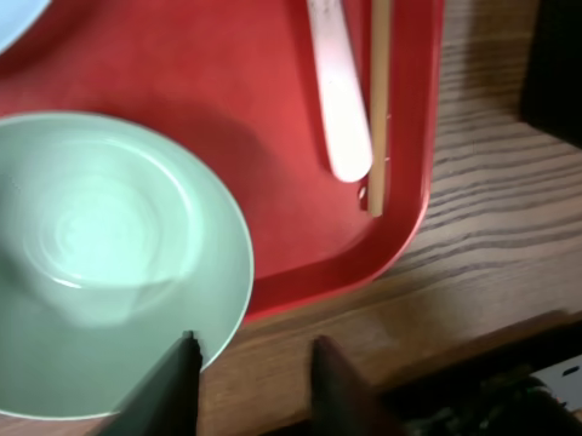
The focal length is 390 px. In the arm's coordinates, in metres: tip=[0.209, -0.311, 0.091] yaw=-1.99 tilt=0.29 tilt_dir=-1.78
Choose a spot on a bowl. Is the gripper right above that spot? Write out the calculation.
Bowl: at (60, 250)
Where the gripper would land: (197, 218)
Gap right in the image ≈ -0.060 m
Gap up in the image ≈ -0.013 m
Image right, in the arm's axes = (cos(yaw), sin(yaw)) = (cos(-1.99), sin(-1.99)) = (-0.407, -0.913)
Image up, in the arm's axes = (-sin(yaw), cos(yaw)) = (0.913, -0.407)
Move = gap right · image right + gap up · image up = -0.060 · (-0.407, -0.913) + (-0.013) · (0.913, -0.407) = (0.013, 0.060) m
Goal = tip + move = (0.209, -0.311) + (0.013, 0.060) = (0.222, -0.251) m
Length of the move = √(0.013² + 0.060²) = 0.061 m
Lined up (within 0.02 m)? 0.061 ≥ 0.02, so no
